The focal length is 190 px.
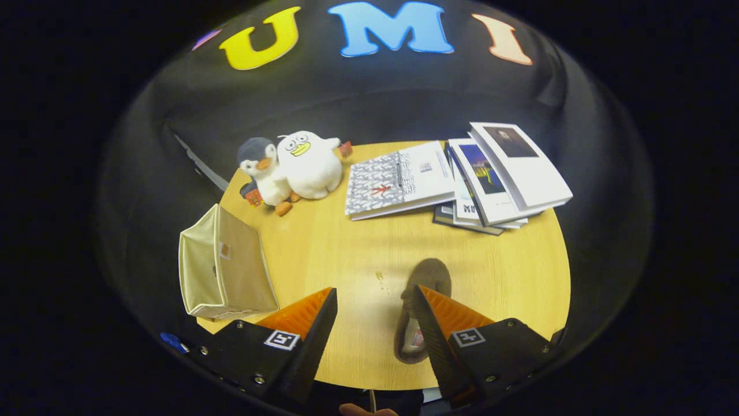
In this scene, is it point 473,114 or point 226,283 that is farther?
point 473,114

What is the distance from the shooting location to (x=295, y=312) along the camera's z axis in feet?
0.32

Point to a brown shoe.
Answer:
[426, 277]

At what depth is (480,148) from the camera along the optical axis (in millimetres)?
356

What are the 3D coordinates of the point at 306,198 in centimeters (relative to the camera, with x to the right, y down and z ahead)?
(-18.9, -5.5, 50.4)

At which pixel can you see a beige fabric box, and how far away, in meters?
[222,271], 0.245 meters

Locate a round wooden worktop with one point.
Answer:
[346, 248]

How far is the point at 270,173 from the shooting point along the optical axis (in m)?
0.40

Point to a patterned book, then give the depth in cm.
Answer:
(398, 179), 39.3 cm

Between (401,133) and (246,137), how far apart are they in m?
0.63

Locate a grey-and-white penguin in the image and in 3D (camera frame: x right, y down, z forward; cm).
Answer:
(262, 170), at (-26.3, -12.3, 38.0)

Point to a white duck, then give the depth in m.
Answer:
(309, 164), 0.401 m

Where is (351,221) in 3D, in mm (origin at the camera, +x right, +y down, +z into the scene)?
(-55, 16, 443)

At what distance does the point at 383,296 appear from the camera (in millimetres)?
340

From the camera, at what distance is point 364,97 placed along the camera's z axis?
49.4cm

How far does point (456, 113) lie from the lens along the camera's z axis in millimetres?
513

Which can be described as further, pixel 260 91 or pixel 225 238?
pixel 260 91

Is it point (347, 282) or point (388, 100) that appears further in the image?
point (388, 100)

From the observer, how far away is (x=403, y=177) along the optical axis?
0.39m

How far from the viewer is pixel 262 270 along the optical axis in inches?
15.27

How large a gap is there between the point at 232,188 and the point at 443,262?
835 millimetres

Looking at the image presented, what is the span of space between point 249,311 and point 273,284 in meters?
0.12

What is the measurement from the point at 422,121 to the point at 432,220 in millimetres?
409
